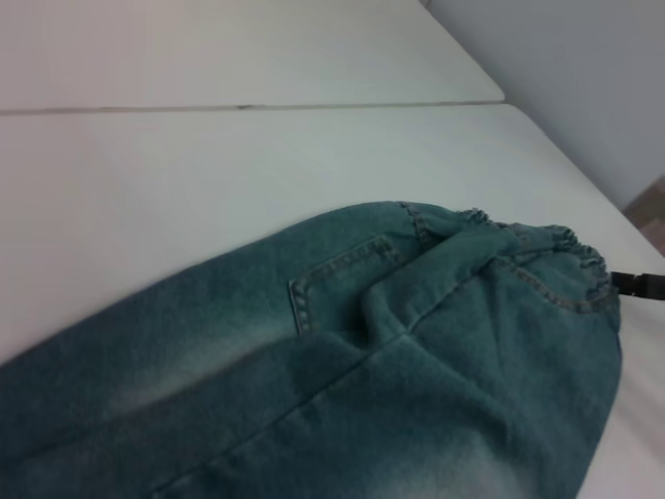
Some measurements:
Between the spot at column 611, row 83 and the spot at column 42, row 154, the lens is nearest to the spot at column 42, row 154.
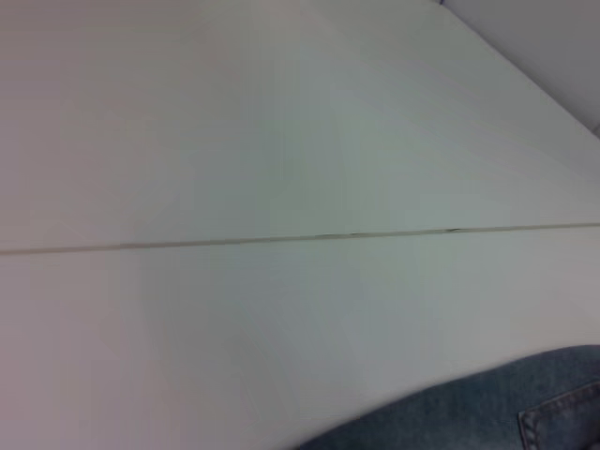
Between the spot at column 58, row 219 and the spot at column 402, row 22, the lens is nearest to the spot at column 58, row 219.
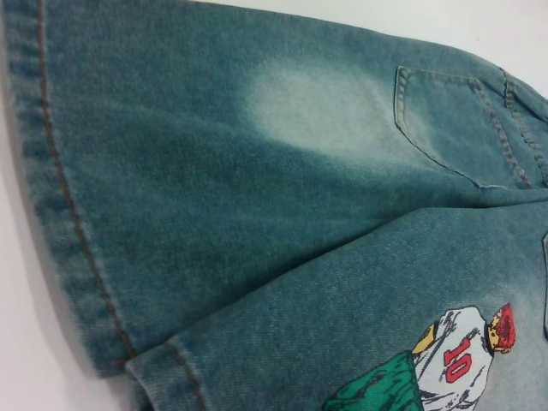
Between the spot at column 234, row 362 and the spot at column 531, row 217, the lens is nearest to the spot at column 234, row 362.
